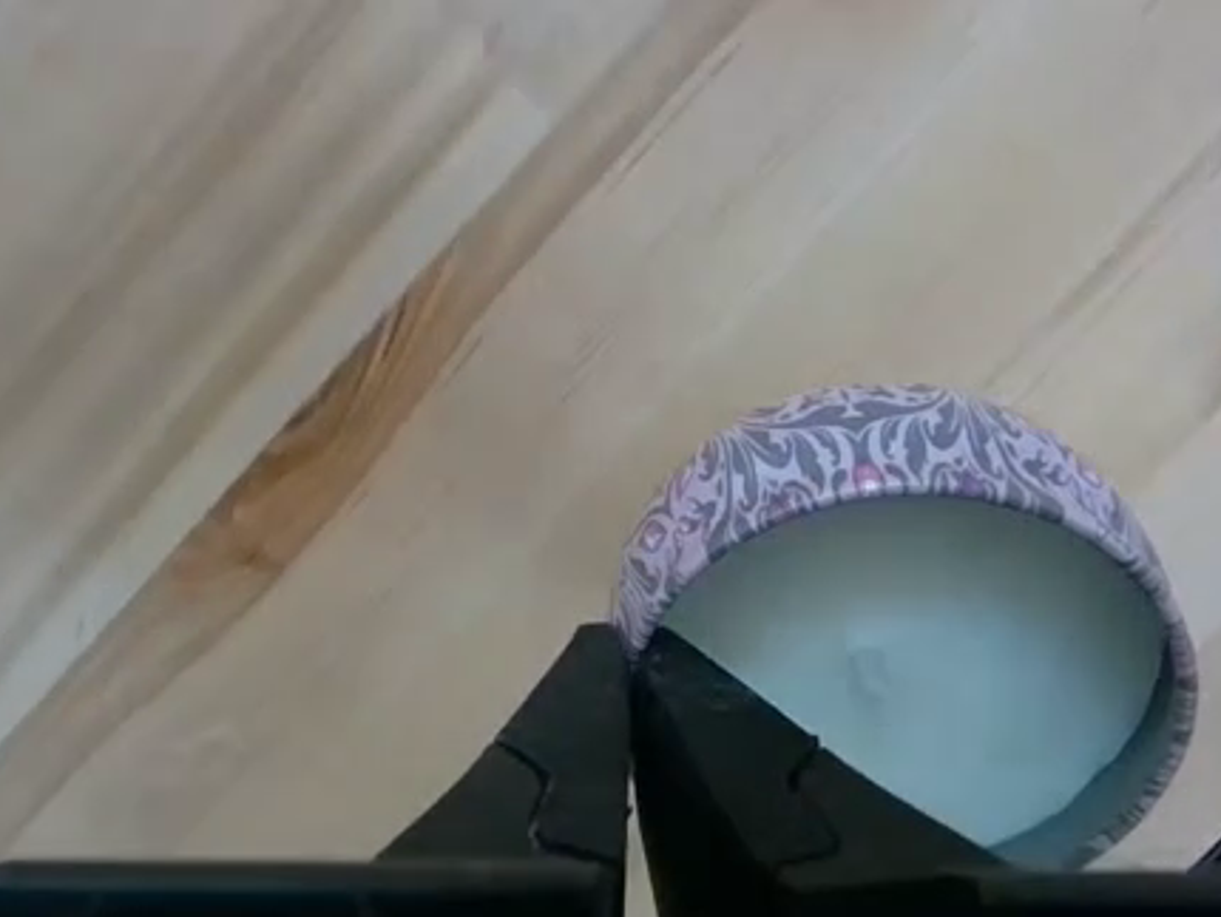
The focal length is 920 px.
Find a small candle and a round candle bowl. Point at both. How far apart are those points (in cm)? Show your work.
Small candle: at (941, 631), depth ≈ 10.9 cm
Round candle bowl: at (884, 552), depth ≈ 10.5 cm
Difference in the image plane ≈ 1.3 cm
Depth difference = 10.9 − 10.5 = 0.4 cm
Total distance = √(difference in the image plane² + depth difference²) = √(1.3² + 0.4²) = 1.4 cm
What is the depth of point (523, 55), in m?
0.134
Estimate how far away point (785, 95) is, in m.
0.145
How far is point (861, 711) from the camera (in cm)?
11.4
